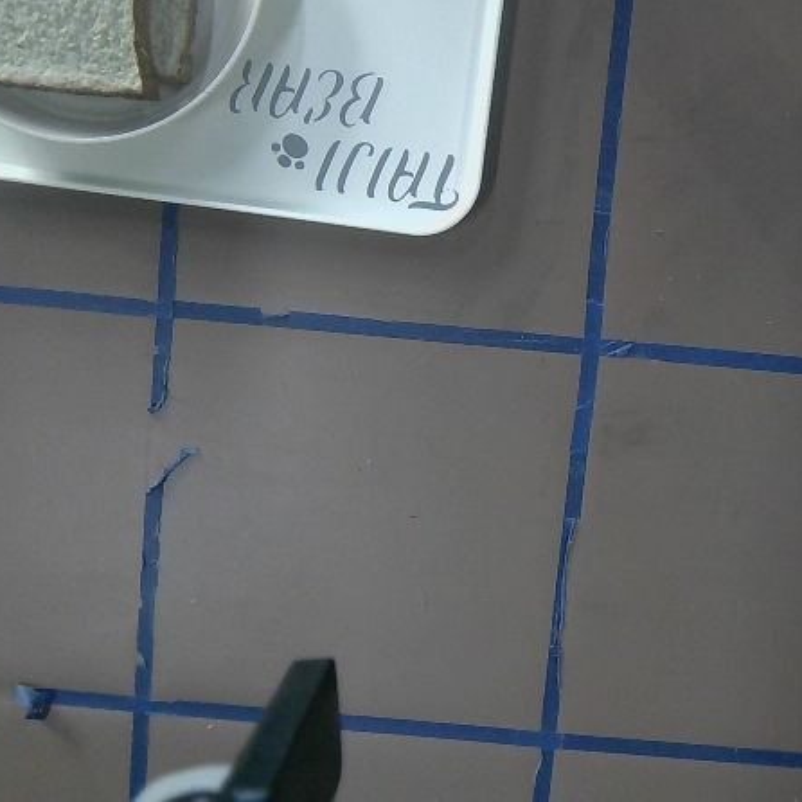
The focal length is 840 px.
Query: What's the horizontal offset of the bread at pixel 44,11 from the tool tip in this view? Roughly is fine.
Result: 0.26 m to the left, more or less.
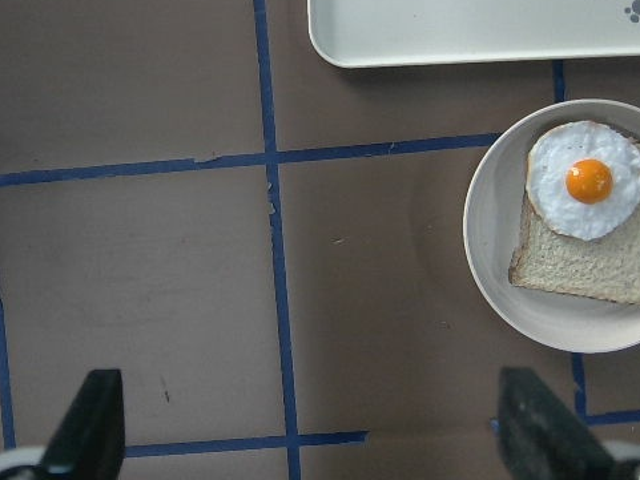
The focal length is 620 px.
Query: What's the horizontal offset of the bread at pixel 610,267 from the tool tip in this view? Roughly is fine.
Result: 0.26 m to the right, more or less.
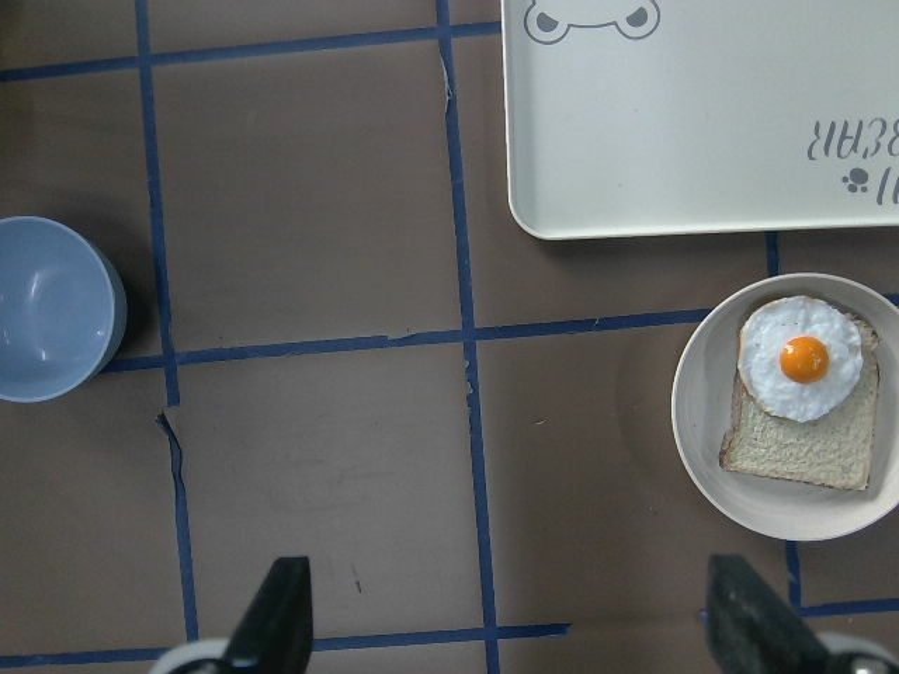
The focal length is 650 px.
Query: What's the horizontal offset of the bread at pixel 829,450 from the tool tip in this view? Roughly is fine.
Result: 0.27 m to the right, more or less.
